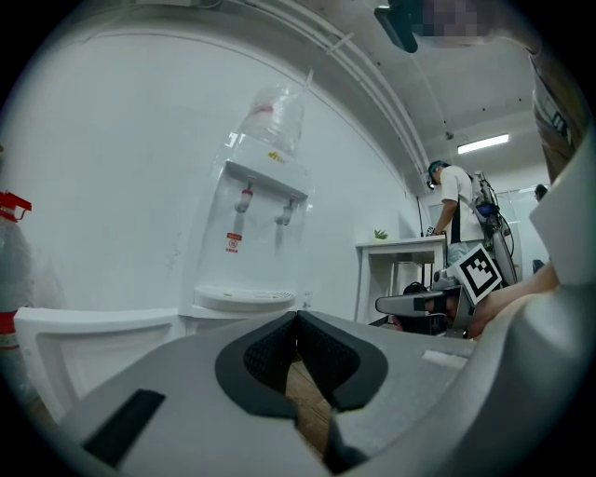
**depth check: point (319, 265) vs point (175, 290), which is farther**
point (319, 265)

**I want to know how far point (271, 264) is from the camera. Use cm. Leave out the unit.**
36.1

**I need to know: is point (374, 282) nearer the camera than point (238, 264) is?**
no

**Next: point (278, 118) or point (256, 333), which is closer to the camera?**
point (256, 333)

**Between point (374, 282) and point (278, 118), what's the distance, in cm? Leave out the unit.**
136.8

**Measure point (319, 265) to point (238, 264), straight line. Use cm. Leave out the unit.**
56.9

